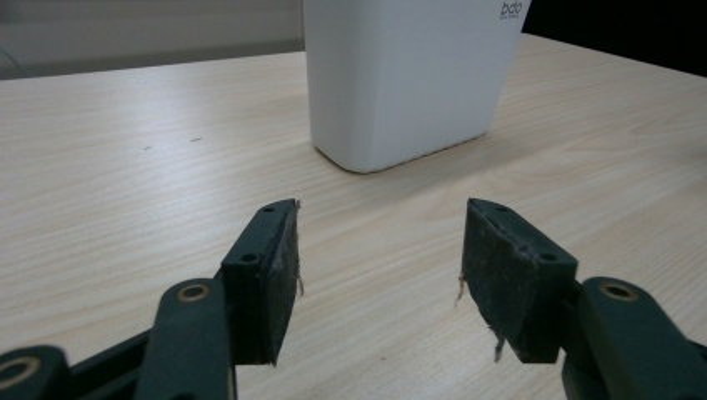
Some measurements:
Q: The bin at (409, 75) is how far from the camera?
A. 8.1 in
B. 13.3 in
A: A.
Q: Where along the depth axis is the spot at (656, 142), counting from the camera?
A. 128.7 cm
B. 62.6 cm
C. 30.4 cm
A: C.
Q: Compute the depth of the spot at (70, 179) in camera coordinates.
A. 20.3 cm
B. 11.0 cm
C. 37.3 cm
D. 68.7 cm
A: A.
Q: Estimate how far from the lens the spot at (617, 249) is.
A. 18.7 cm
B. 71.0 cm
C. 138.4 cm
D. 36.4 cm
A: A.
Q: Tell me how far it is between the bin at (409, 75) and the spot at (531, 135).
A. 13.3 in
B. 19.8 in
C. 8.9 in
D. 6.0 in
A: D.
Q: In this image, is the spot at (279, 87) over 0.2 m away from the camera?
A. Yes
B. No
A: A.
